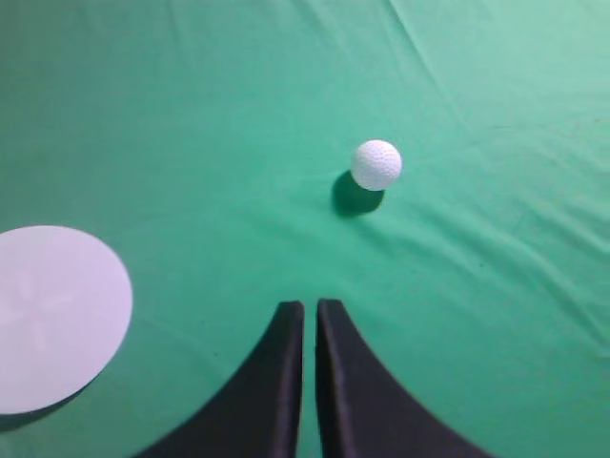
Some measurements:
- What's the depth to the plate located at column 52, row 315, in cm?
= 30.4
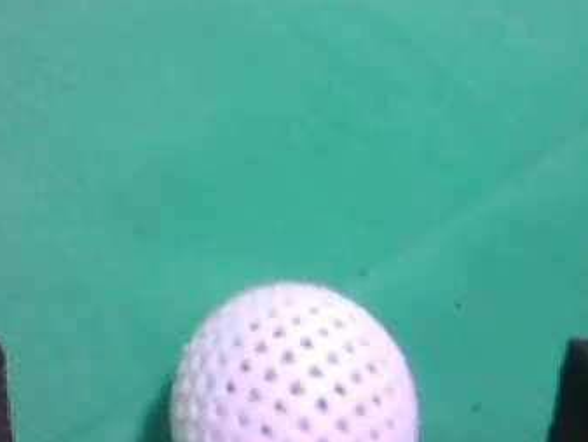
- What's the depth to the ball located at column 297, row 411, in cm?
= 12.4
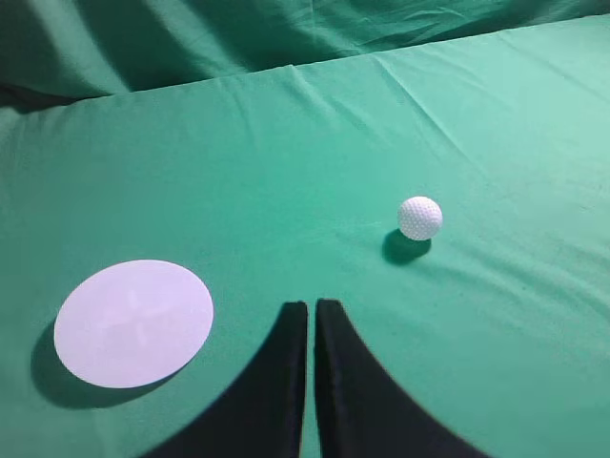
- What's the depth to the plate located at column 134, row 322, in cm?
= 37.2
